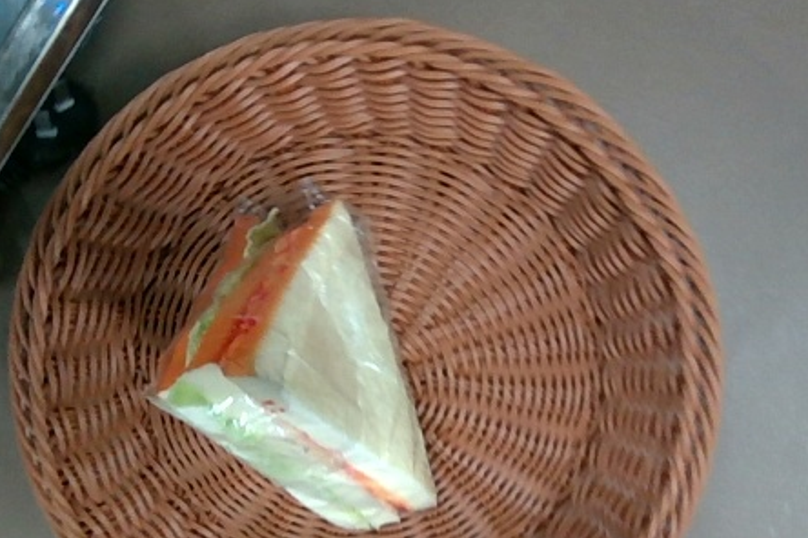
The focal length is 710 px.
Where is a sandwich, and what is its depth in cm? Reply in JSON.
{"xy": [301, 368], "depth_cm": 22.4}
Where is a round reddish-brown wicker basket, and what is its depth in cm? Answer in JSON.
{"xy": [583, 266], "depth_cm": 31.5}
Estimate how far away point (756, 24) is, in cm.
30.8
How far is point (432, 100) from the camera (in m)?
0.284
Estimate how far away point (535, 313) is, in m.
0.316
